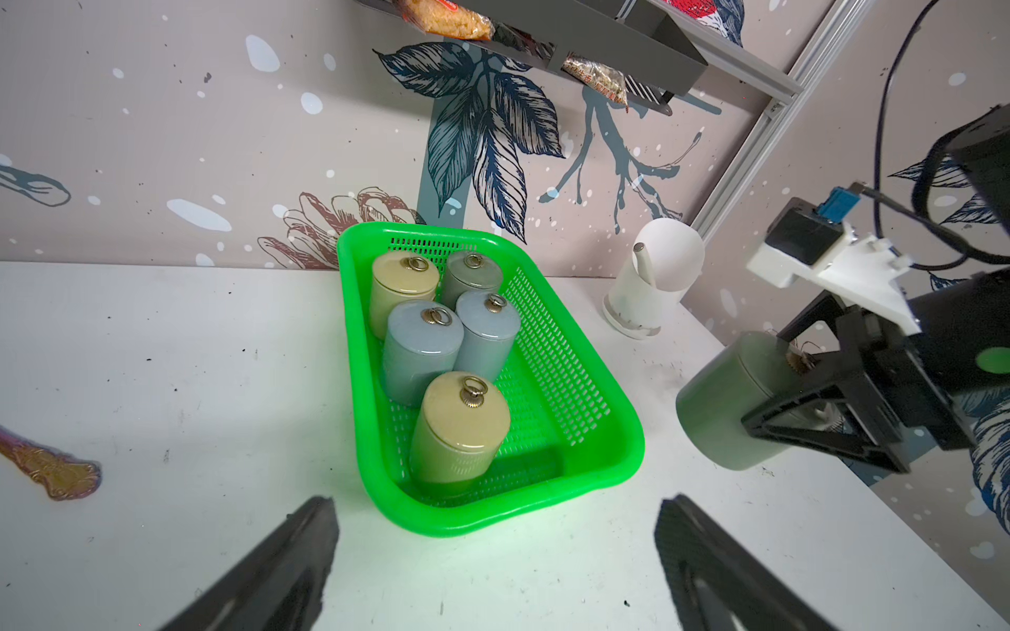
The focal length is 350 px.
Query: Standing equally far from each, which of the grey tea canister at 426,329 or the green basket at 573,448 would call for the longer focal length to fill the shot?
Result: the grey tea canister
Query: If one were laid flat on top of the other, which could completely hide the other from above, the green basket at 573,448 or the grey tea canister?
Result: the green basket
